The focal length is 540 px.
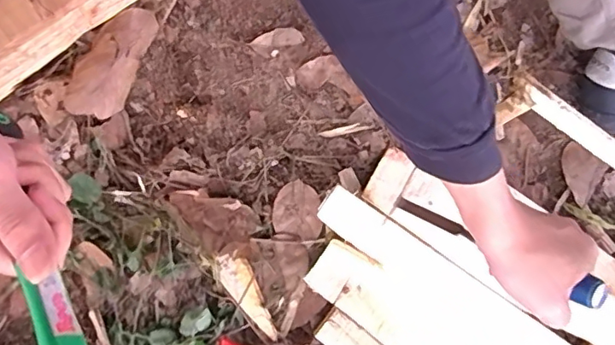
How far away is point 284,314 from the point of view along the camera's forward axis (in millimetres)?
587

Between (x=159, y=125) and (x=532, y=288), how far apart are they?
42.1cm

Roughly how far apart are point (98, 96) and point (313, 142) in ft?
0.781

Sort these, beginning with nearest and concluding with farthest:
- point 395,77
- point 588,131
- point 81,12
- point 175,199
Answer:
point 395,77
point 588,131
point 81,12
point 175,199

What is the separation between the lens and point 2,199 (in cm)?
27.5

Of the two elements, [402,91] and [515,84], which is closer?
[402,91]

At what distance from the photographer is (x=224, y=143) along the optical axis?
0.613 m

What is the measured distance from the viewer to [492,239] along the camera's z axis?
392mm

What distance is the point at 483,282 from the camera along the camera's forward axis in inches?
22.33

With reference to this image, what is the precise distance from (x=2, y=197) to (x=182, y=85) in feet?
1.193

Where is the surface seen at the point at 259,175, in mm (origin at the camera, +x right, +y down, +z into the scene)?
(-53, 2, 610)

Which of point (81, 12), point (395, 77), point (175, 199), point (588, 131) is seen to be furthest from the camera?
point (175, 199)

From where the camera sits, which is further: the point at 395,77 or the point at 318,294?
the point at 318,294

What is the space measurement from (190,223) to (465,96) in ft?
1.156

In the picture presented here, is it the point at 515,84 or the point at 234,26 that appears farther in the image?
the point at 234,26

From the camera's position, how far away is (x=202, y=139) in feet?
2.011

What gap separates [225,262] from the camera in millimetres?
587

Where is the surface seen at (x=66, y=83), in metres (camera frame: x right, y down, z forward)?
(-0.266, -0.100, 0.601)

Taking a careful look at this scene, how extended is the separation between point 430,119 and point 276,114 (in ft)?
1.058

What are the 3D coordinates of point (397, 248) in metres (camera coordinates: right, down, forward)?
(0.096, 0.079, 0.577)

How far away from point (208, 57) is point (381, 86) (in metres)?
0.357

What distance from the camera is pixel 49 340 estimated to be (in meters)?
0.247

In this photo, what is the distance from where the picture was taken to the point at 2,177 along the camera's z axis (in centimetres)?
27.9
